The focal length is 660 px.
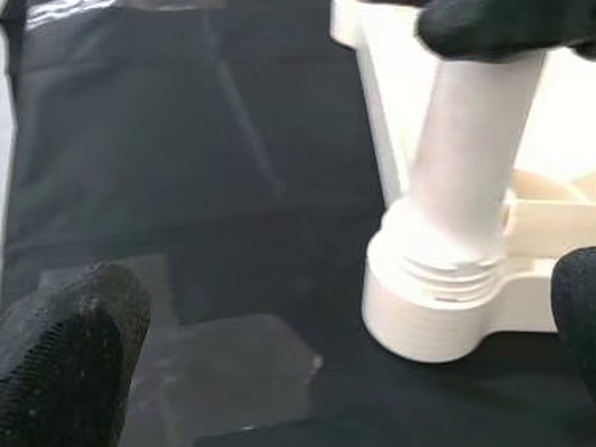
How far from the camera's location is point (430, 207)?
0.257 meters

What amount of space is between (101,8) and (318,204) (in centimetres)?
33.2

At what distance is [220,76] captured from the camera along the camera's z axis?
1.639 ft

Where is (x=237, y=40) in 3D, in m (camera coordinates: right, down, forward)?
(-0.050, -0.156, 0.552)

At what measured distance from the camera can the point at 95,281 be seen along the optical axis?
89 millimetres

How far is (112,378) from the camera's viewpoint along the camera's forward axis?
0.087 m

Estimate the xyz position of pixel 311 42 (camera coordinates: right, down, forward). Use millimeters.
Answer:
(13, -157, 561)

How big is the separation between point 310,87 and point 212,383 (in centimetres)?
28.0

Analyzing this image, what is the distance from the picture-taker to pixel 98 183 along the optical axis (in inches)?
15.26

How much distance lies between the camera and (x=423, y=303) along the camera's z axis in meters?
0.272

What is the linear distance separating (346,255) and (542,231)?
0.103 meters

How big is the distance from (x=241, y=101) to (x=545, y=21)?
1.022ft

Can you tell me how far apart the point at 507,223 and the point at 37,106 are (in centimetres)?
33.4

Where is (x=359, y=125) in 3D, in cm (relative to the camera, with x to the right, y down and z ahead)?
(4.4, -6.8, 45.3)

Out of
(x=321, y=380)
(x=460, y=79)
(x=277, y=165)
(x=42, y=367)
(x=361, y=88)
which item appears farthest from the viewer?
(x=361, y=88)

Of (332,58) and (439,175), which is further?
(332,58)

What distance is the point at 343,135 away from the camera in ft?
1.451

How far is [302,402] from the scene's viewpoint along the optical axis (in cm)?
27.3

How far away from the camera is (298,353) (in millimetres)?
294

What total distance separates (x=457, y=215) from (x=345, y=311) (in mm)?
85

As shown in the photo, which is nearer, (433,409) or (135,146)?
(433,409)

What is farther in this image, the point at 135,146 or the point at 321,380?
the point at 135,146

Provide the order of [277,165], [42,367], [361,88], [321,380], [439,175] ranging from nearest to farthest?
1. [42,367]
2. [439,175]
3. [321,380]
4. [277,165]
5. [361,88]
